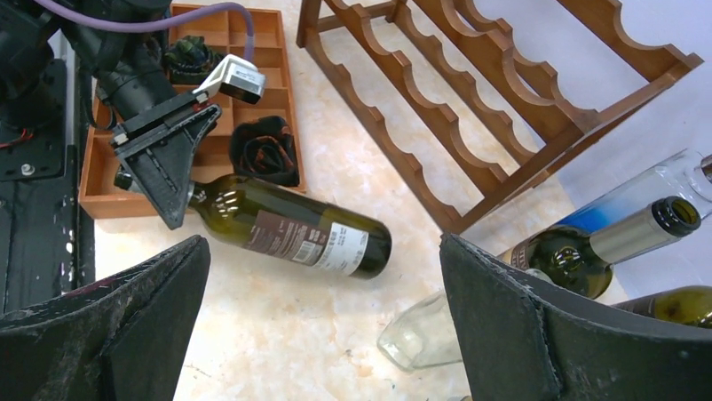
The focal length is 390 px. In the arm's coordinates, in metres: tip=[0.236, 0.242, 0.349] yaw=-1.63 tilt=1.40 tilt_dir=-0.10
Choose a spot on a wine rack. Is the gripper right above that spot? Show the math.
Wine rack: at (569, 127)
Spot straight below the gripper: (263, 356)
Offset right in the image ≈ 0.237 m
Offset up in the image ≈ 0.162 m
Image right, in the arm's axes = (cos(yaw), sin(yaw)) = (cos(-1.63), sin(-1.63)) = (-0.059, -0.998)
Image up, in the arm's axes = (-sin(yaw), cos(yaw)) = (0.998, -0.059)
Move = offset right × image right + offset up × image up = 0.237 × (-0.059, -0.998) + 0.162 × (0.998, -0.059) = (0.148, -0.246) m
Goal = tip + move = (0.236, 0.242) + (0.148, -0.246) = (0.384, -0.004) m
Distance to move = √(0.148² + (-0.246)²) = 0.287 m
Lined up (within 0.02 m)? 0.287 ≥ 0.02, so no
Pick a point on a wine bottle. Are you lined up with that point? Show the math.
Wine bottle: at (265, 219)
Spot straight below the gripper: (263, 356)
Offset right in the image ≈ -0.016 m
Offset up in the image ≈ 0.108 m
Image right, in the arm's axes = (cos(yaw), sin(yaw)) = (cos(-1.63), sin(-1.63)) = (-0.059, -0.998)
Image up, in the arm's axes = (-sin(yaw), cos(yaw)) = (0.998, -0.059)
Move = offset right × image right + offset up × image up = -0.016 × (-0.059, -0.998) + 0.108 × (0.998, -0.059) = (0.109, 0.010) m
Goal = tip + move = (0.236, 0.242) + (0.109, 0.010) = (0.345, 0.252) m
Distance to move = √(0.109² + 0.010²) = 0.109 m
Lined up (within 0.02 m)? 0.109 ≥ 0.02, so no
